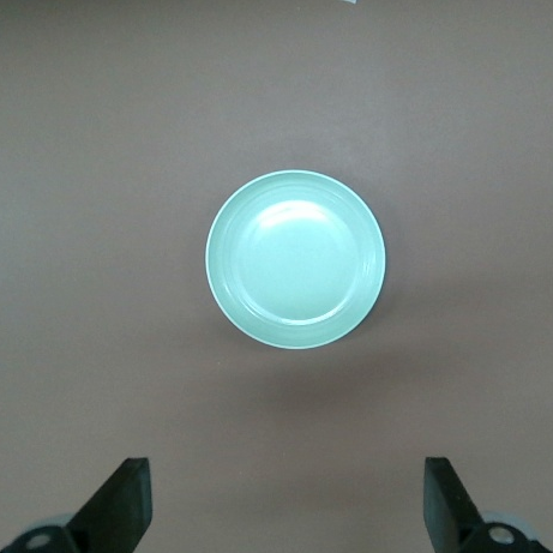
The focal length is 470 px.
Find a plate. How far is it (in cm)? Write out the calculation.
Pixel: (294, 251)
Opposite edges: (206, 259), (384, 259)
Size in the image = 384 - 206 = 178 px
Actual size ≈ 19.5 cm
Depth = focal length × actual size / size in the image = 470 × 19.5 / 178 = 51.5 cm
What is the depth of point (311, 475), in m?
0.575
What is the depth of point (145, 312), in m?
0.547
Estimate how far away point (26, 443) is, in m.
0.576
